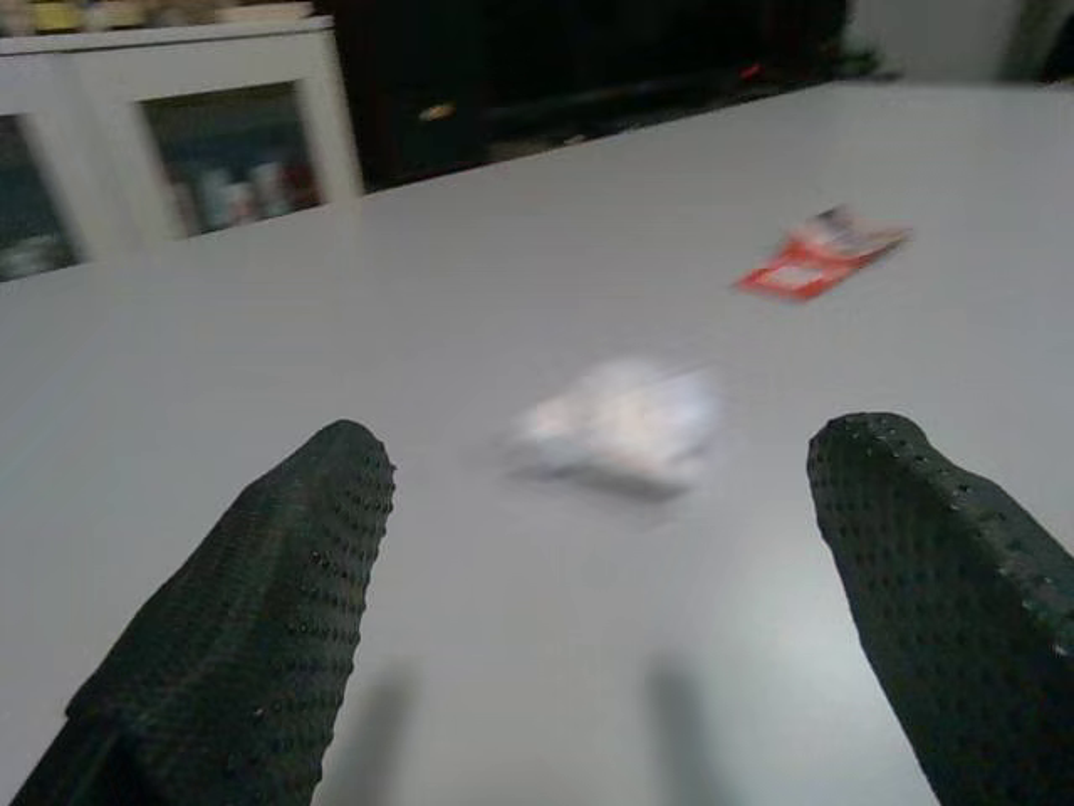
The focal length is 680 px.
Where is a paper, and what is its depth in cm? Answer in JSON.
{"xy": [621, 422], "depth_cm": 24.3}
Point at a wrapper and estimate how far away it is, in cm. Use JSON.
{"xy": [823, 256], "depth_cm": 44.0}
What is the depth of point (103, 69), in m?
0.84
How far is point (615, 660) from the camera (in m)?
0.19
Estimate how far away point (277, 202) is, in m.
1.04
